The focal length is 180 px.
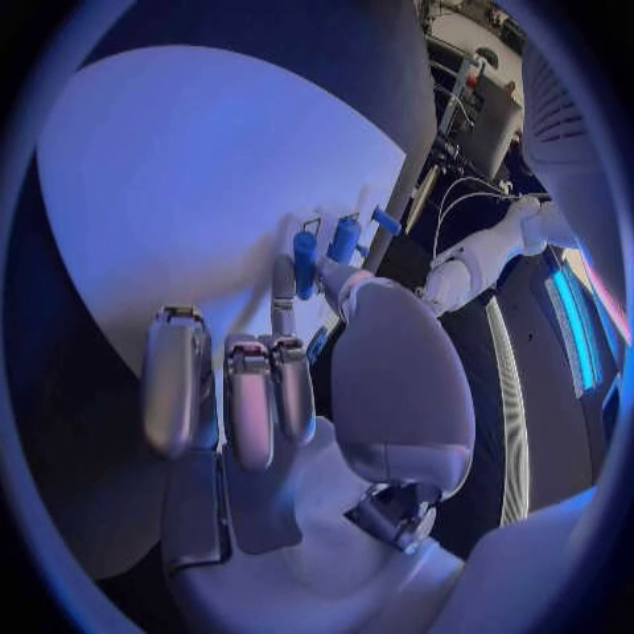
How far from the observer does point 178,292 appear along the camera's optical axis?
0.075 m

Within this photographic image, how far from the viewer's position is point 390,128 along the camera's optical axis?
6.15 inches

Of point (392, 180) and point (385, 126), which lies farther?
point (392, 180)

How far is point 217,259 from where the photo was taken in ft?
0.283

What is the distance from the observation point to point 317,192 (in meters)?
0.123

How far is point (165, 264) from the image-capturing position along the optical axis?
0.206 ft

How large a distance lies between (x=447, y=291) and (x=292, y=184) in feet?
1.299

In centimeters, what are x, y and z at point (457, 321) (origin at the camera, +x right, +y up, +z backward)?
(163.4, -5.0, -162.4)

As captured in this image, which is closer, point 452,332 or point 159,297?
point 159,297

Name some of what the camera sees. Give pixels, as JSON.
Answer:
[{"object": "small blue peg", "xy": [307, 258]}]

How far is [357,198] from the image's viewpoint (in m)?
0.177

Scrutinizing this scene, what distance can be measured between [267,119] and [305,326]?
0.726 feet

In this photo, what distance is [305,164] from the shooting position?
99 millimetres

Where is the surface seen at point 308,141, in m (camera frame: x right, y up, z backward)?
(-0.003, 0.086, -0.090)

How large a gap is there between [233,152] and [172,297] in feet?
0.207

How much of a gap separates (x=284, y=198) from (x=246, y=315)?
73 millimetres

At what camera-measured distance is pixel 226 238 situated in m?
0.085

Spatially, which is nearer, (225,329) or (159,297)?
(159,297)
